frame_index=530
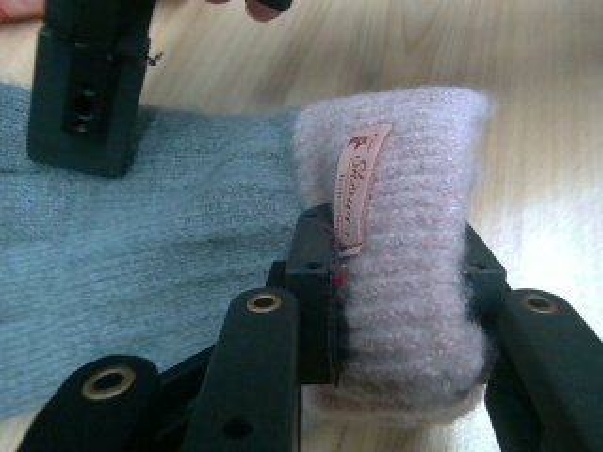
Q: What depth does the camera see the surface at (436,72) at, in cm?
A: 17.6
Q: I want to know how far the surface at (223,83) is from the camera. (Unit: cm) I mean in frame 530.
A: 19.2
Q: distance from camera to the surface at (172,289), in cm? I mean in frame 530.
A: 12.0
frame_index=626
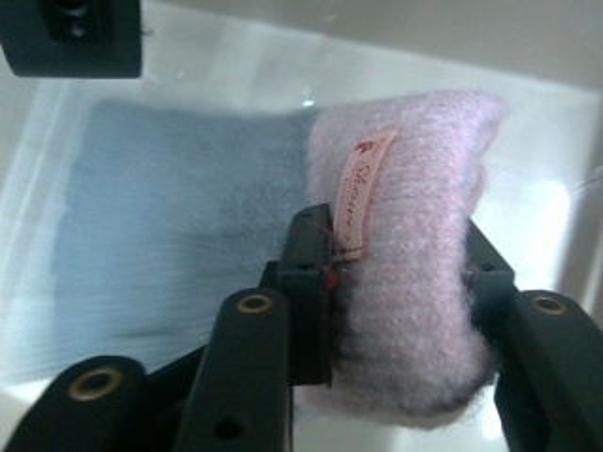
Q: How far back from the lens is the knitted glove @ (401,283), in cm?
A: 8.1
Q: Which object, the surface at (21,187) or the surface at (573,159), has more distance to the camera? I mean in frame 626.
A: surface at (21,187)
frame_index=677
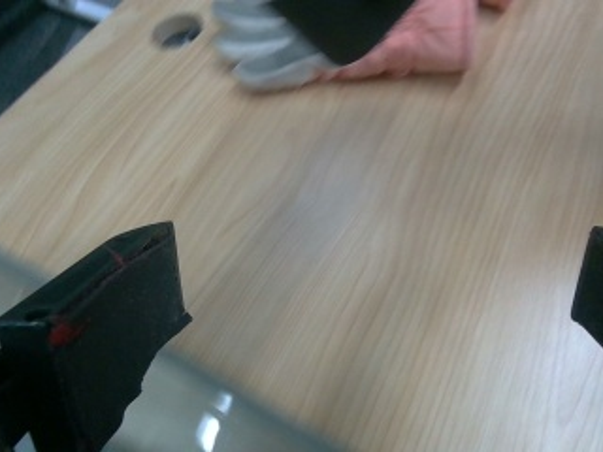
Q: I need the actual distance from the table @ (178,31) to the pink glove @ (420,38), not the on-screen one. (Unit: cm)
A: 23.6
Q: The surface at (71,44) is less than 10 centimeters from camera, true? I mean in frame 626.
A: Yes
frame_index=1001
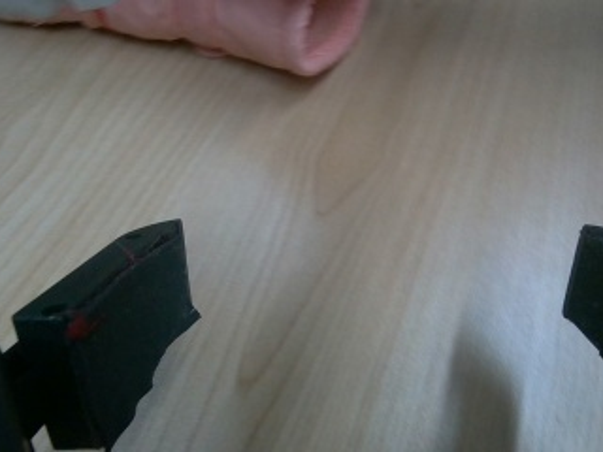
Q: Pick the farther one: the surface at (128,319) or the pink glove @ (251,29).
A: pink glove @ (251,29)
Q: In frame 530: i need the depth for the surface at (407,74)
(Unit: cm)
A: 17.8
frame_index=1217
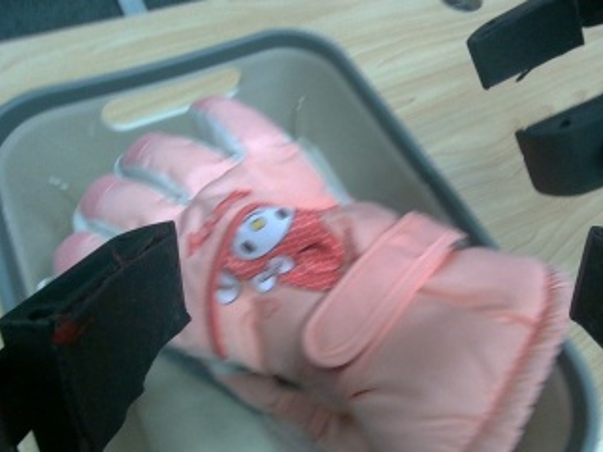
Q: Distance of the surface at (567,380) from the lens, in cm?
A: 16.3
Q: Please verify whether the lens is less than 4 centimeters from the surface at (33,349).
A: No
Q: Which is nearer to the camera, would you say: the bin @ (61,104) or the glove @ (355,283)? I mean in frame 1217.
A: glove
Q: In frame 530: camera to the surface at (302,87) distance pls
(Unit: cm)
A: 18.4
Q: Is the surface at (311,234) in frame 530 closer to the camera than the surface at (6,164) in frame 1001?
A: Yes
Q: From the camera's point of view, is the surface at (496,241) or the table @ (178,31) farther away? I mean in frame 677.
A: table @ (178,31)
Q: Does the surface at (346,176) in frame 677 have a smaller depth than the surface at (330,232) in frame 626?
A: No
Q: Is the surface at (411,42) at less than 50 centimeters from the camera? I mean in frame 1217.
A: Yes
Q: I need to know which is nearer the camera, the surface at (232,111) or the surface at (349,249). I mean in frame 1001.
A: surface at (349,249)
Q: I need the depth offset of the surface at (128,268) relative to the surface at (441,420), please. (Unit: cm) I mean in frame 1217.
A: -4.1
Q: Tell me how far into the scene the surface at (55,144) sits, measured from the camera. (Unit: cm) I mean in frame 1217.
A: 23.6
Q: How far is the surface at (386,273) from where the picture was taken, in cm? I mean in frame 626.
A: 8.4
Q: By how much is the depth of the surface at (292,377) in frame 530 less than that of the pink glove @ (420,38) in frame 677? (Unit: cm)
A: 23.2
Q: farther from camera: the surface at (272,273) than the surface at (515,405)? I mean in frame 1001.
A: Yes
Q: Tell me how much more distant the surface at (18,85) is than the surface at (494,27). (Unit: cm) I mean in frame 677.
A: 107.2
